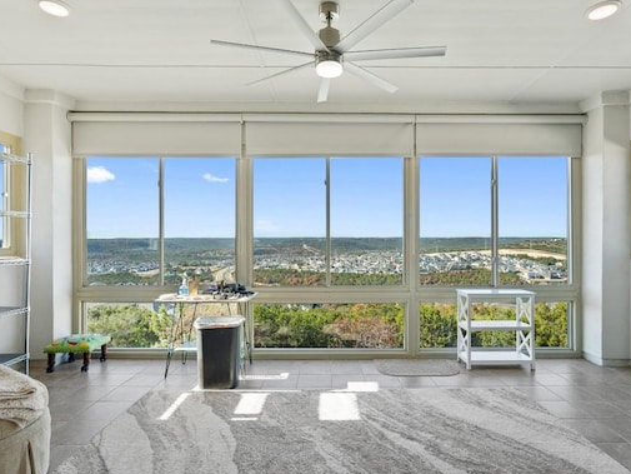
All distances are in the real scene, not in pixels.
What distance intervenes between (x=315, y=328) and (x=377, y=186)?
167 cm

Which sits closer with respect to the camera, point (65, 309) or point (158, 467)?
point (158, 467)

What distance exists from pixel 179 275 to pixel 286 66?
8.17 ft

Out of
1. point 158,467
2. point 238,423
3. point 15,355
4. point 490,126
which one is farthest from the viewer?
point 490,126

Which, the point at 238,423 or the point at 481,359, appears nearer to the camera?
the point at 238,423

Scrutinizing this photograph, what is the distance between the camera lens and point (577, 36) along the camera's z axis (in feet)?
10.4

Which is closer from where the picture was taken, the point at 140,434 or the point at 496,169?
the point at 140,434

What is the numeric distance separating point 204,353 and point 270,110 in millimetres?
2493

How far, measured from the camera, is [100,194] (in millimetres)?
4948

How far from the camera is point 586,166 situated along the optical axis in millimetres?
4670

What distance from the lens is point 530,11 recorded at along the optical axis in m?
2.85

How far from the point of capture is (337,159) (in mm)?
4875

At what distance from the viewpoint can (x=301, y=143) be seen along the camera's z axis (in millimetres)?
4742

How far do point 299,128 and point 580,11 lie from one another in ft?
8.80

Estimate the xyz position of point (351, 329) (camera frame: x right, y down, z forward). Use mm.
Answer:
(393, 997, 4868)

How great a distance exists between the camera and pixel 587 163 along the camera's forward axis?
15.2ft

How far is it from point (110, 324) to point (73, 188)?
1.51 meters

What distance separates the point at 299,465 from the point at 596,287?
3579 mm

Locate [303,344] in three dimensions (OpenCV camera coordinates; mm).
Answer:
(-133, 1159, 4884)

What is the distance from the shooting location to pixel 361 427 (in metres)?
3.03

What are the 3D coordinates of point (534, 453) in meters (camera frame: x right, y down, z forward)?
(1.28, 1.27, 2.61)

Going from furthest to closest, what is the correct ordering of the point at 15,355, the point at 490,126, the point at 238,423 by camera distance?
the point at 490,126, the point at 15,355, the point at 238,423

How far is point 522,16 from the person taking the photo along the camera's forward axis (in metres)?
2.91
